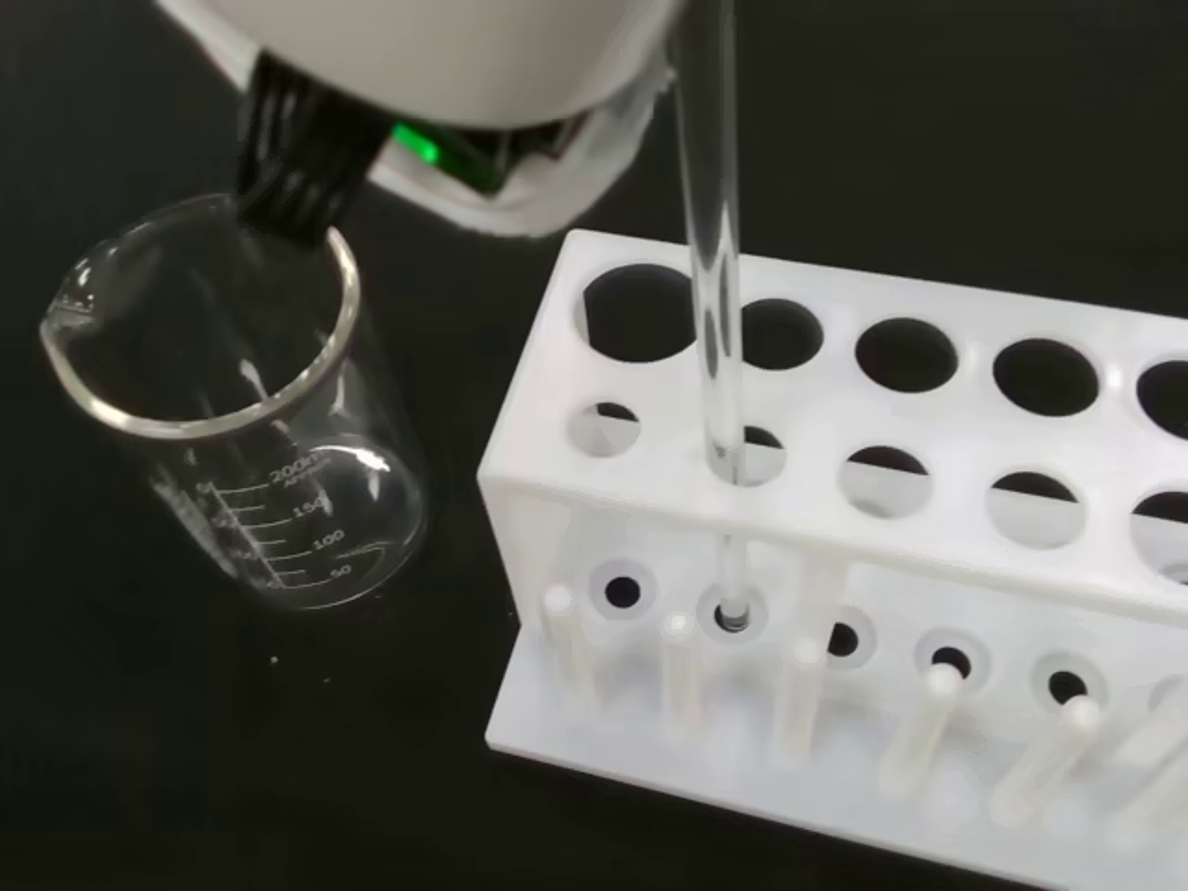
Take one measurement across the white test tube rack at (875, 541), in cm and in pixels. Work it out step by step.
True size ~ 13.2 cm
Opposite edges: (811, 829), (892, 278)
Size in the image = sqrt((892 - 811)**2 + (829 - 278)**2) = 557 px
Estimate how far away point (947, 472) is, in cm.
22.7
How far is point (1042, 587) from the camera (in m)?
0.215
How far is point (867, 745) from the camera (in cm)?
28.2
